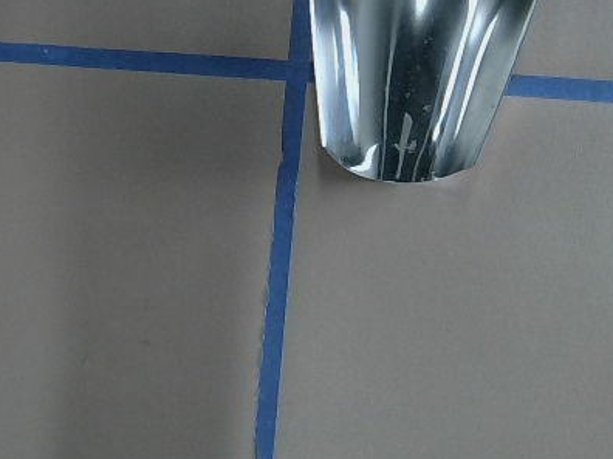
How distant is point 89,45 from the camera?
34.4 centimetres

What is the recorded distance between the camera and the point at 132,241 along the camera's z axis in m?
0.350

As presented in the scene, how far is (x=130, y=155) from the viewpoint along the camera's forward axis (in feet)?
1.140

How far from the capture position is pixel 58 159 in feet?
1.143

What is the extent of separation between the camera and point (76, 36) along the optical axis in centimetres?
34.4

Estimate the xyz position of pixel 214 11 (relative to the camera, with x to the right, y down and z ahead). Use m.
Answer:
(-0.045, -0.107, 0.342)

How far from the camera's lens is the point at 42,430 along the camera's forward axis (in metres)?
0.357

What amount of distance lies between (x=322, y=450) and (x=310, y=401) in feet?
0.080

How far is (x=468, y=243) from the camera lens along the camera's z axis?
1.136 feet

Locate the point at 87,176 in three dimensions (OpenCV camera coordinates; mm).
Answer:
(-109, -26, 349)

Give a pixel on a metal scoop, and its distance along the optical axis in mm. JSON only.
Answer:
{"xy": [431, 3], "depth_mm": 308}

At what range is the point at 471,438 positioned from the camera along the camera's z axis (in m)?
0.352

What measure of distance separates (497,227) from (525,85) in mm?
68

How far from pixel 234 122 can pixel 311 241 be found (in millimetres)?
69

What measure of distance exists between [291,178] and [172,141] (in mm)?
62
